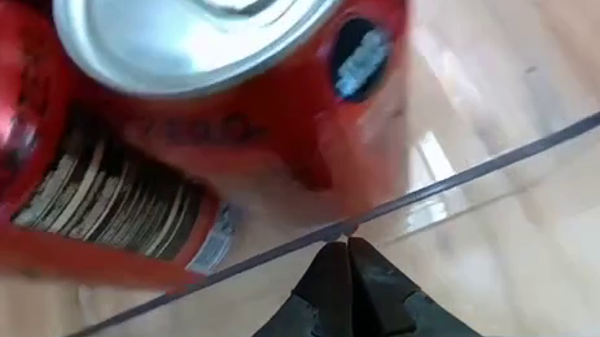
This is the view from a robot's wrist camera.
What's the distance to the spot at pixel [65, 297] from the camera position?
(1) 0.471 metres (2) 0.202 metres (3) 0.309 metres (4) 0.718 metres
2
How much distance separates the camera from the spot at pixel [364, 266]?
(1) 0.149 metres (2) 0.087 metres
2
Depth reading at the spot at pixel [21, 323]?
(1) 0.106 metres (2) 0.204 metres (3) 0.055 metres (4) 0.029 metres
2
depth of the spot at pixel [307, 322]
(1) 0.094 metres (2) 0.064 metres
2
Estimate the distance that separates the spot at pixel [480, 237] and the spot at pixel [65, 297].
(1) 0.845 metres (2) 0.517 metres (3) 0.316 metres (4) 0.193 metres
4
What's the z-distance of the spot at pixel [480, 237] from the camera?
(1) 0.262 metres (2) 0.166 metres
2
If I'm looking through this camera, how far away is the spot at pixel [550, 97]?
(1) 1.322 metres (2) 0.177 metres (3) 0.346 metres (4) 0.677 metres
2
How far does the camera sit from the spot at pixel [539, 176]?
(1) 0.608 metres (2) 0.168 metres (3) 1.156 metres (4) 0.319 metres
2
